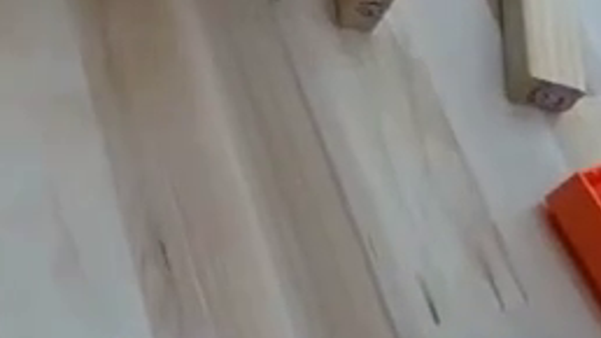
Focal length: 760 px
Prompt: Say the depth of the surface at <322, 169>.
A) 0.141 metres
B) 0.265 metres
C) 0.075 metres
Response: B

Prompt: Which has the larger depth value, the surface at <520, 101> or the surface at <378, 203>?
A) the surface at <520, 101>
B) the surface at <378, 203>
Response: A

Prompt: What distance is the surface at <266, 113> from the camera at?
A) 0.126 metres
B) 0.269 metres
Response: B

Prompt: Please determine how far apart the surface at <478, 80> and the surface at <322, 169> are.
A) 0.391 metres
B) 0.039 metres
C) 0.182 metres
D) 0.085 metres
Response: D

Prompt: what is distance of the surface at <478, 80> to the camera
A) 0.312 metres
B) 0.573 metres
Response: A

